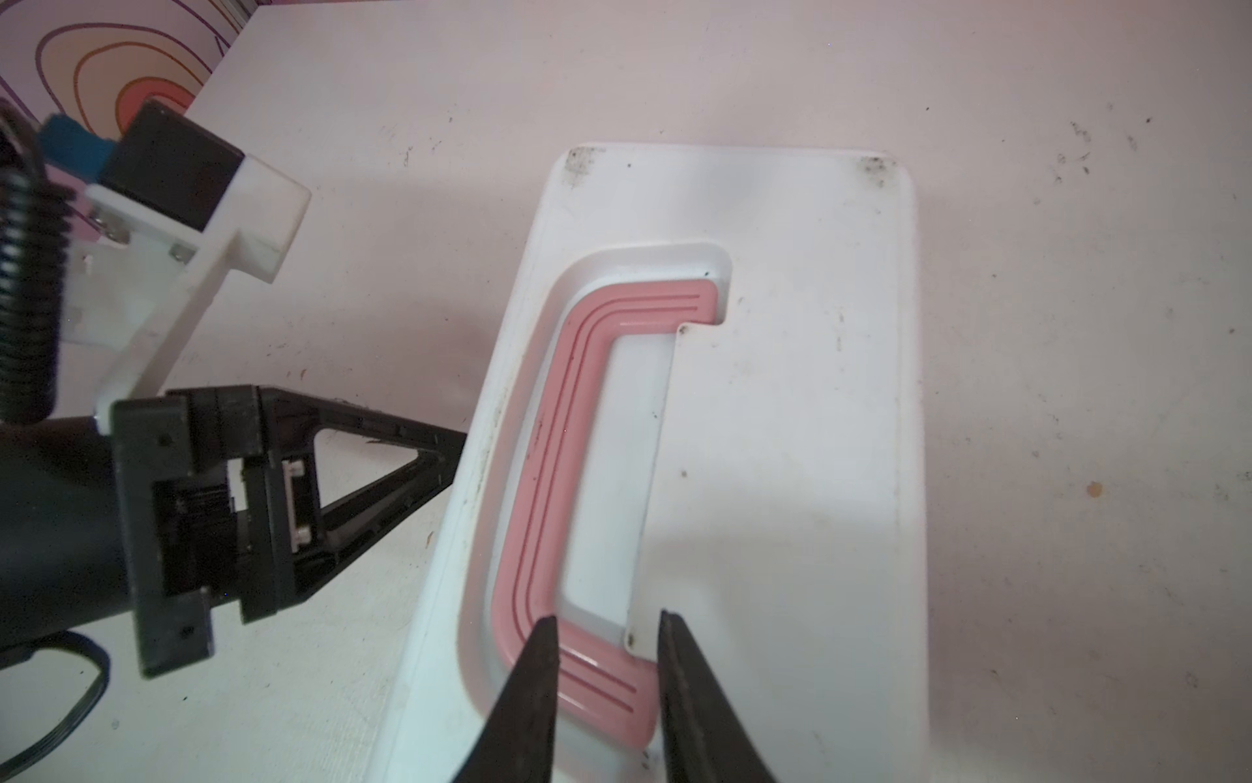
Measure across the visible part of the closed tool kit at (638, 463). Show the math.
Real size ≈ 14.5 cm
Edge pixels: (460, 463), (924, 463)
Apparent size = 924 − 460 = 464 px
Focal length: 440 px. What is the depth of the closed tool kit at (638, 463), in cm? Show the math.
Distance = focal length × real size ÷ apparent size = 440 × 14.5 ÷ 464 = 13.8 cm
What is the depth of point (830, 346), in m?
0.136
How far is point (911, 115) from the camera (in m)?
0.313
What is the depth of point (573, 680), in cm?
12.3
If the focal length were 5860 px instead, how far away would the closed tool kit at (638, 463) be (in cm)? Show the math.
Distance = focal length × real size ÷ apparent size = 5860 × 14.5 ÷ 464 = 183.1 cm
